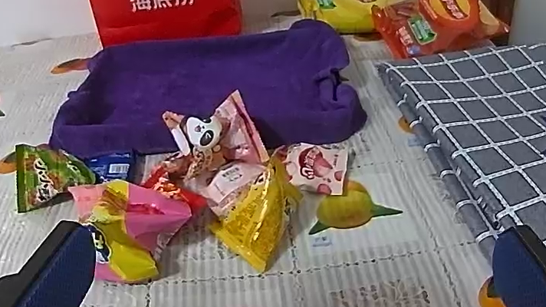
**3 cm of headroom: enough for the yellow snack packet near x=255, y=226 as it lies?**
no

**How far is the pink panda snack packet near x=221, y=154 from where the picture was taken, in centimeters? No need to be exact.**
43

